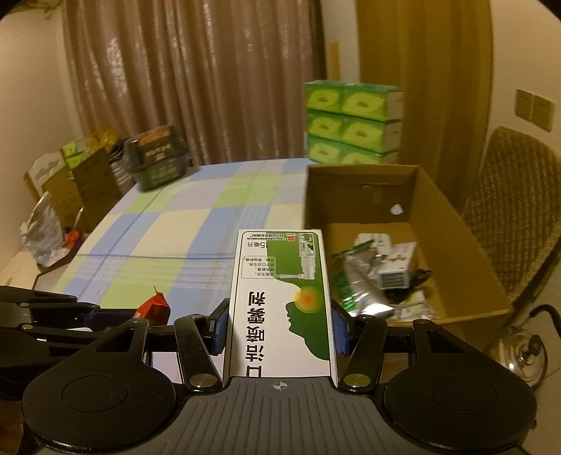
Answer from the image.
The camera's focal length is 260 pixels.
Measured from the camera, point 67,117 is 137.3cm away.
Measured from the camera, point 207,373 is 6.0cm away.
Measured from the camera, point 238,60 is 128.3cm away.
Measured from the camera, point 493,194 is 61.4cm away.
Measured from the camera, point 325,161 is 73.6cm away.
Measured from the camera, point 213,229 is 55.2cm away.
